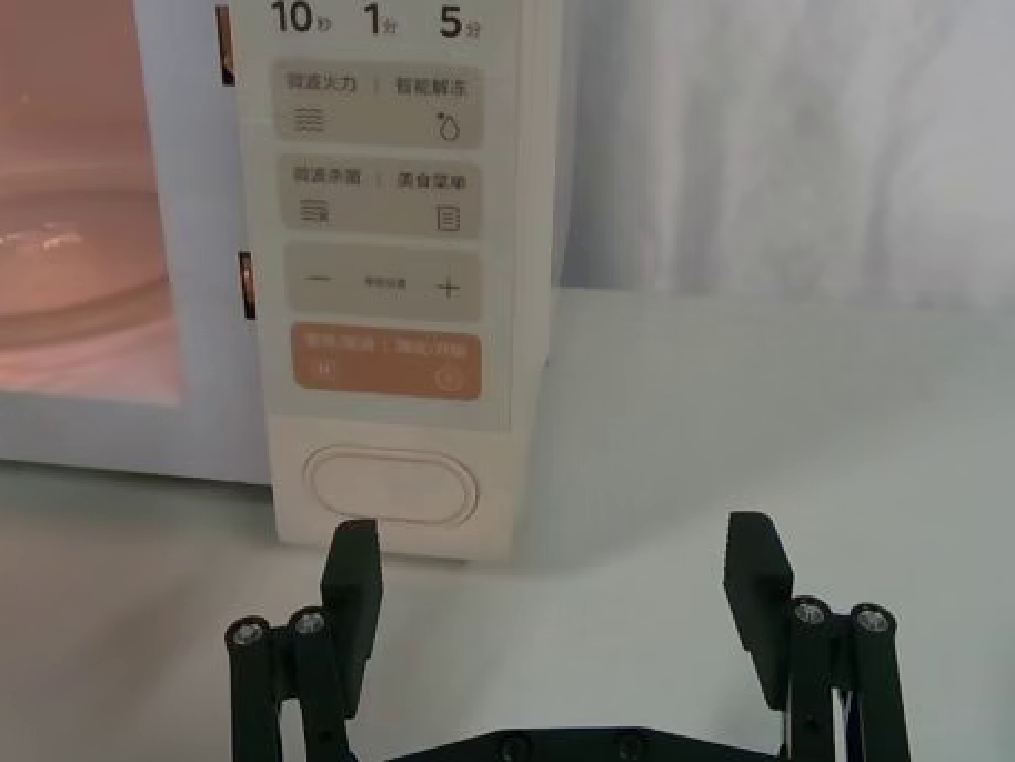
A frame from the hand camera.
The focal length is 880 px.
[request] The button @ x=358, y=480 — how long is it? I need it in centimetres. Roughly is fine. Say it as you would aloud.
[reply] six centimetres
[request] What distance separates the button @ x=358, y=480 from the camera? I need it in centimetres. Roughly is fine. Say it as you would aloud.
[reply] twenty-nine centimetres
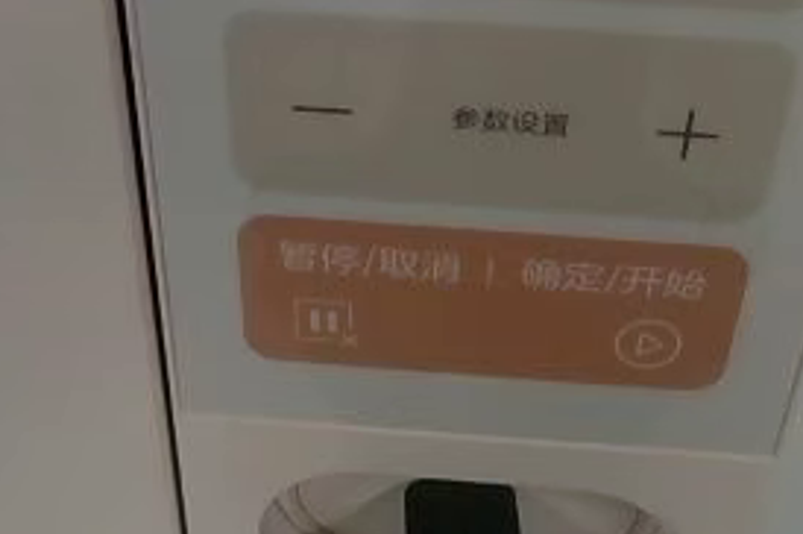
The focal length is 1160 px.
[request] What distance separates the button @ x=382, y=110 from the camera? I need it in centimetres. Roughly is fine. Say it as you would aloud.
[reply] twelve centimetres
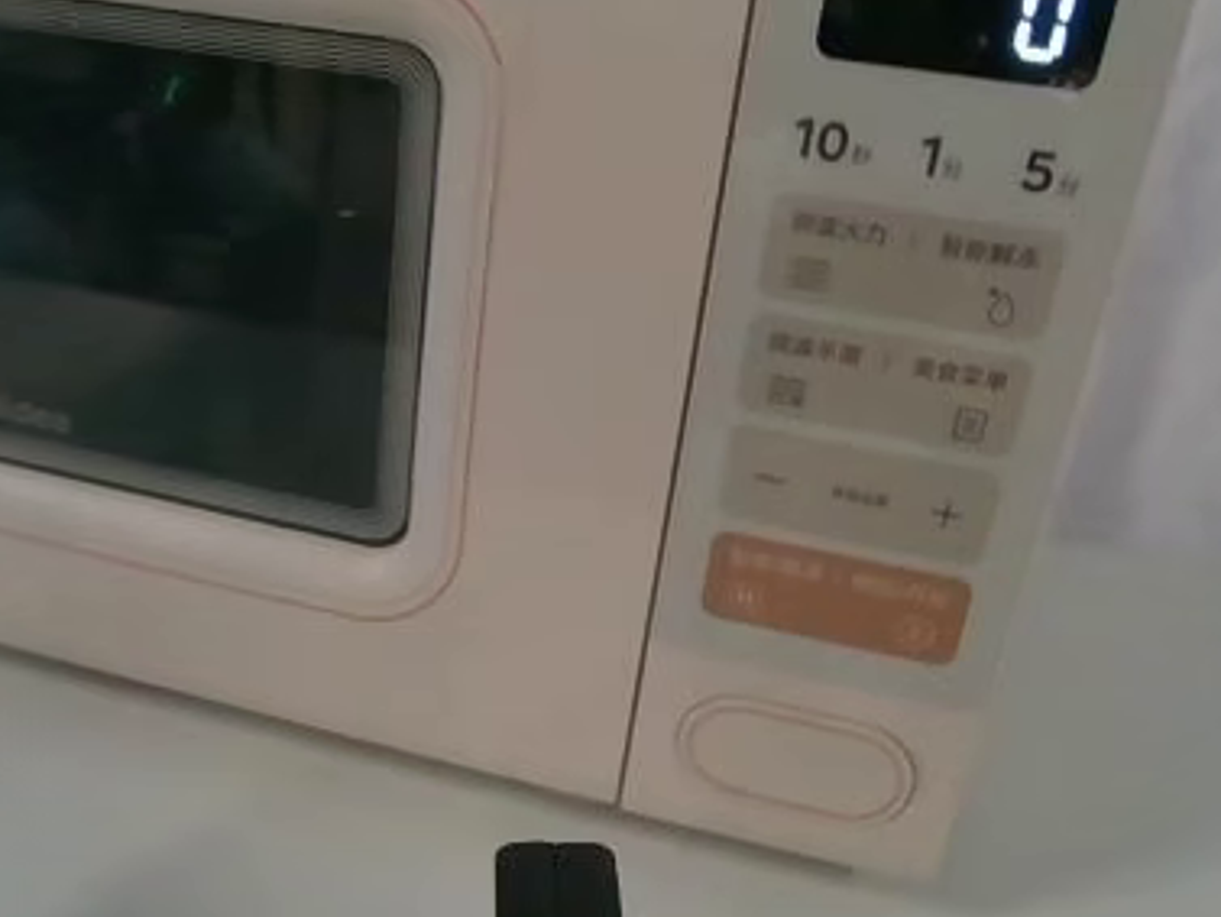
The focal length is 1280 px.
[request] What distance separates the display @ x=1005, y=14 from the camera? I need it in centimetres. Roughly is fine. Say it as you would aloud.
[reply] twenty-four centimetres
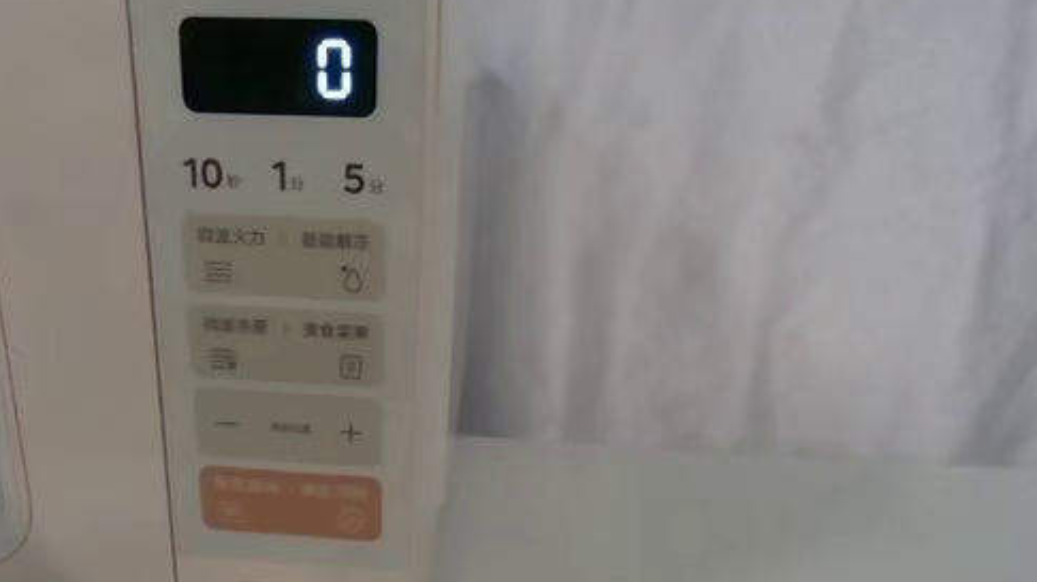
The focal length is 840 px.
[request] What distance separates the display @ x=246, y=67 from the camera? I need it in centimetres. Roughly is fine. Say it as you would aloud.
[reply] twenty-two centimetres
